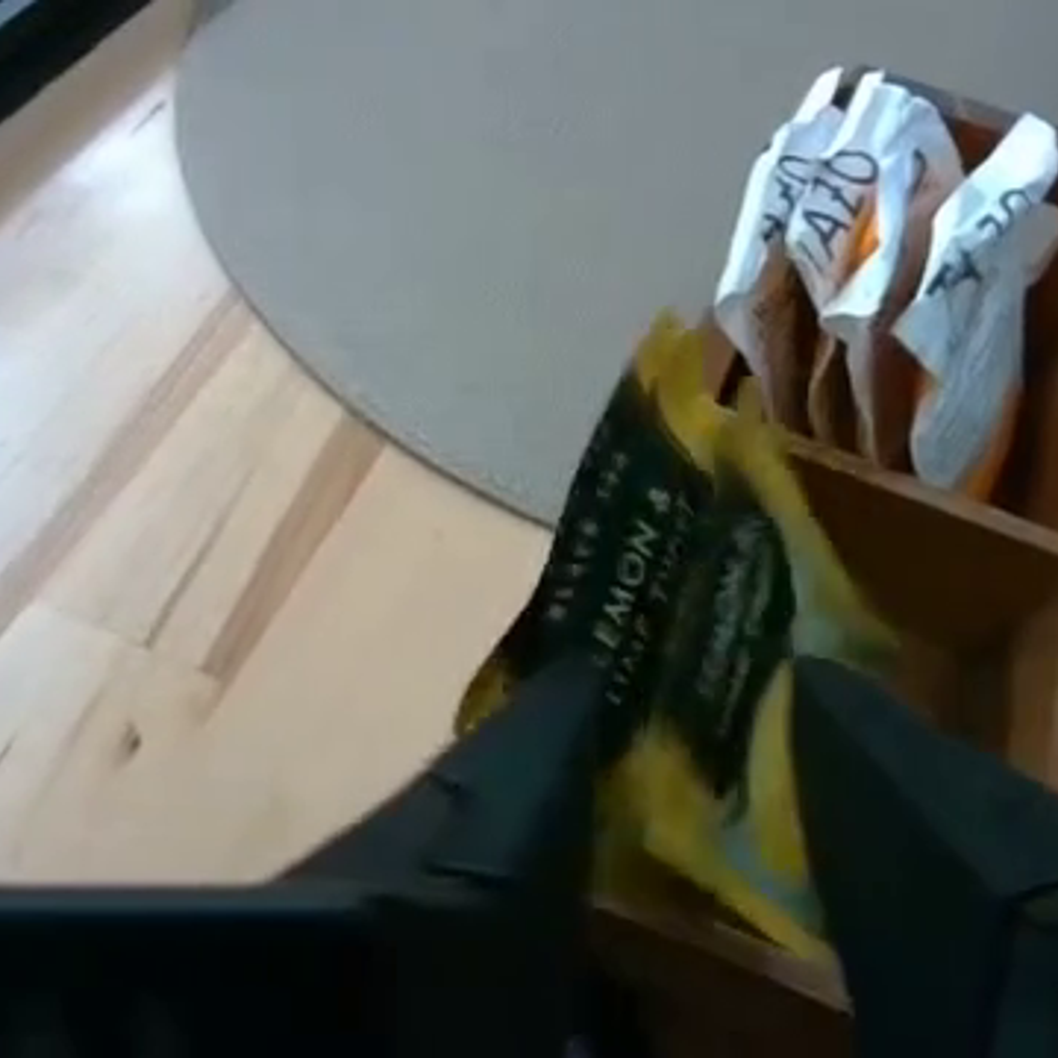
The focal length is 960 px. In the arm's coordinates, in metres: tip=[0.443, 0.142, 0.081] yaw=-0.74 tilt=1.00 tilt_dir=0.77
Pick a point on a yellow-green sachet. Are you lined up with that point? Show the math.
Yellow-green sachet: at (674, 601)
Going straight down, the gripper lands at: (702, 742)
Offset right in the image ≈ -0.004 m
Offset up in the image ≈ 0.015 m
Image right, in the arm's axes = (cos(yaw), sin(yaw)) = (cos(-0.74), sin(-0.74)) = (0.738, -0.674)
Image up, in the arm's axes = (-sin(yaw), cos(yaw)) = (0.674, 0.738)
Move = offset right * image right + offset up * image up = -0.004 * (0.738, -0.674) + 0.015 * (0.674, 0.738) = (0.007, 0.014) m
Goal = tip + move = (0.443, 0.142) + (0.007, 0.014) = (0.450, 0.156) m
Distance to move = sqrt(0.007^2 + 0.014^2) = 0.016 m
Lined up (within 0.02 m)? 0.016 < 0.02, so yes
